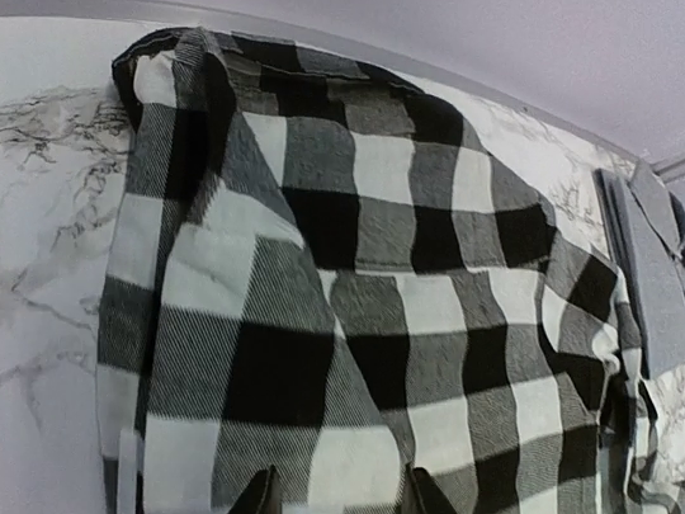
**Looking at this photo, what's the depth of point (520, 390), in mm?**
246 millimetres

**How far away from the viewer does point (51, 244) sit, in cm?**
15.3 centimetres

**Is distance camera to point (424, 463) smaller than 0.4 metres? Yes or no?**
Yes

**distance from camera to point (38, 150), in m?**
0.159 metres

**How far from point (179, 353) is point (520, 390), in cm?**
21.1 centimetres

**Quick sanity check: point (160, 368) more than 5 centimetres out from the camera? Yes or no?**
Yes

